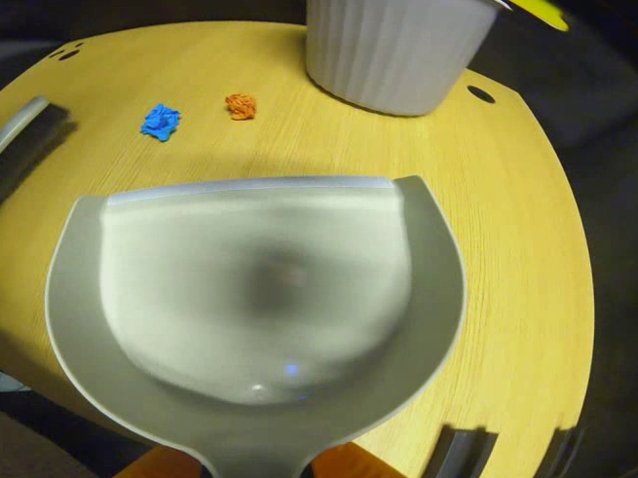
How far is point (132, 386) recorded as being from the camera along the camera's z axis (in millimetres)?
113

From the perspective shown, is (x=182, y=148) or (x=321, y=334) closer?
(x=321, y=334)

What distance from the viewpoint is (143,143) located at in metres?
0.283

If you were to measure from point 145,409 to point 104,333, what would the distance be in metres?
0.056

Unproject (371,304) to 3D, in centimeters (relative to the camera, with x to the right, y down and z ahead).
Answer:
(2.9, 3.8, 16.3)

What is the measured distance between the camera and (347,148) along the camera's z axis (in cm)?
30.8

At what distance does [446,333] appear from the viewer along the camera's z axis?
0.422 feet

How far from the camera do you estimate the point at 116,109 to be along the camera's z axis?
310mm

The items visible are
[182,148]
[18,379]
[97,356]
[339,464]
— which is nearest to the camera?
[339,464]

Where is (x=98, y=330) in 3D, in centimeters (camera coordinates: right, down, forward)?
(-11.3, 5.1, 12.6)

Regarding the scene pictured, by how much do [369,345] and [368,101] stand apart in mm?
297

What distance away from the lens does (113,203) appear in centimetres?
16.0

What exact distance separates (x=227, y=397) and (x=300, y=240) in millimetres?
102

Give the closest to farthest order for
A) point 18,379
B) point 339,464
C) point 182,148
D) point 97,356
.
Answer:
1. point 339,464
2. point 97,356
3. point 18,379
4. point 182,148

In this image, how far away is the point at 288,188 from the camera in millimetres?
172

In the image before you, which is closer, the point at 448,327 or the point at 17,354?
the point at 448,327

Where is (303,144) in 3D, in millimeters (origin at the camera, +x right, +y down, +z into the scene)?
(-12, -108, 304)

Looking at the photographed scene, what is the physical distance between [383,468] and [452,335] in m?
0.070

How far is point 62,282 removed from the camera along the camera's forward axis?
0.119m

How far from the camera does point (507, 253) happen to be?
0.277m

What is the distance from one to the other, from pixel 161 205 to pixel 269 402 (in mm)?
137

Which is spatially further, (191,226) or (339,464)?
(191,226)

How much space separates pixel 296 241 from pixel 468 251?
180 mm
